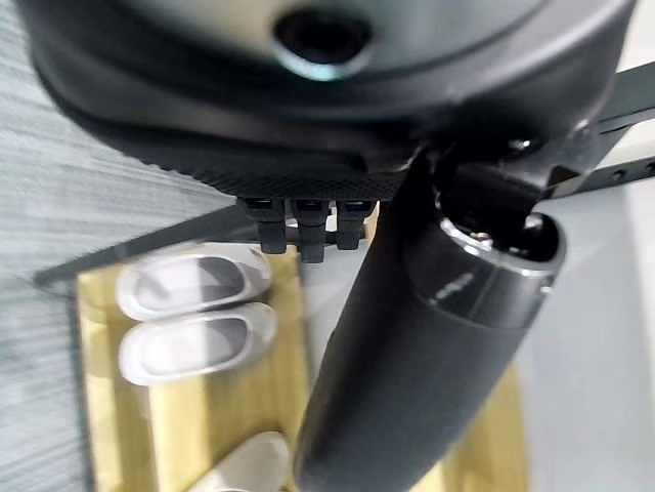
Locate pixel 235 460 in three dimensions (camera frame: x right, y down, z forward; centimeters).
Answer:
(-16.3, 30.3, 47.3)

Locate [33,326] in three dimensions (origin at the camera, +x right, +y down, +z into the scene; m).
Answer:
(-0.518, 0.109, 0.513)

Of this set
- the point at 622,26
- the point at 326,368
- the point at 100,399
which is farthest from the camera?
the point at 100,399

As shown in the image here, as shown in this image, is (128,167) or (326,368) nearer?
(326,368)

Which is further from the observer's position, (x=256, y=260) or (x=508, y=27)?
(x=256, y=260)

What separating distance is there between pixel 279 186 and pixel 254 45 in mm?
33

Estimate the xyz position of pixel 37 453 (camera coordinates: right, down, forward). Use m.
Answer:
(-0.505, 0.317, 0.500)

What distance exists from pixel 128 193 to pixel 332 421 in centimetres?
75.6

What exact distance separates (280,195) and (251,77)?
0.121ft

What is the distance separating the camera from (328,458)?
0.076 m

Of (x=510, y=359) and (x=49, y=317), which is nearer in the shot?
(x=510, y=359)

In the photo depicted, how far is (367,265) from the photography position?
0.203ft

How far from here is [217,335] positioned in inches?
18.89

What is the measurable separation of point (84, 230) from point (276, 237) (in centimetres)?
63.1

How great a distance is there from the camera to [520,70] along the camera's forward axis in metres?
0.046

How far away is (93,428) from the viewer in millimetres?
507

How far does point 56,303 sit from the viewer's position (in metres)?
0.543

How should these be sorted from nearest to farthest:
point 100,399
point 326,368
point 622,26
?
1. point 622,26
2. point 326,368
3. point 100,399

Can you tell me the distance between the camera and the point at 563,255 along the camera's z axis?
0.054 metres

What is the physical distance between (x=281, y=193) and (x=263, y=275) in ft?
1.560

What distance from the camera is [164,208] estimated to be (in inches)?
28.15

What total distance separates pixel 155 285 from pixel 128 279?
3.3cm

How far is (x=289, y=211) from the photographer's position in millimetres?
174
